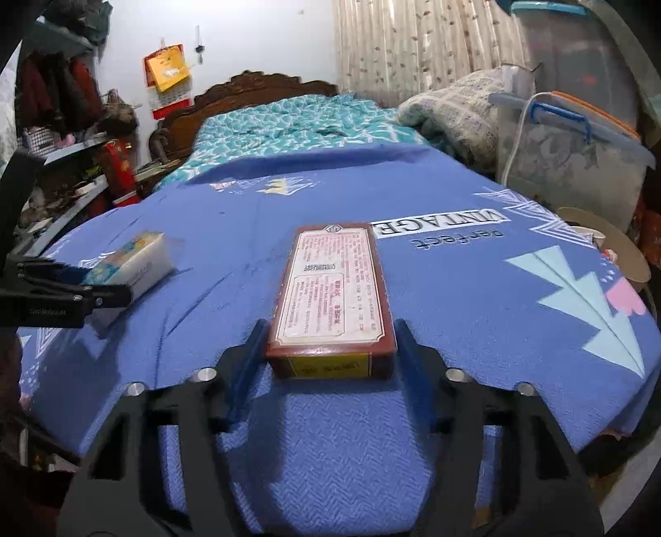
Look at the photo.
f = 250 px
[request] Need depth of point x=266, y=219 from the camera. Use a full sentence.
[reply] Point x=266, y=219 is at a depth of 28.8cm.
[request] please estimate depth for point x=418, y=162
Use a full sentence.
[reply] The z-distance from the camera to point x=418, y=162 is 50.2cm.
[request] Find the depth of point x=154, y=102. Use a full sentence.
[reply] From the lens, point x=154, y=102 is about 147.7cm away.
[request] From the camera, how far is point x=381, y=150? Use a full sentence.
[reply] The camera sees point x=381, y=150 at a depth of 52.2cm.
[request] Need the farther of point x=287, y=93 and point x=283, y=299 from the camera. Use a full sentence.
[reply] As for point x=287, y=93 and point x=283, y=299, the farther away is point x=287, y=93.
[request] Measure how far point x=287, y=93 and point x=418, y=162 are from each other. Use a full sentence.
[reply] distance from point x=287, y=93 to point x=418, y=162 is roughly 202.8cm
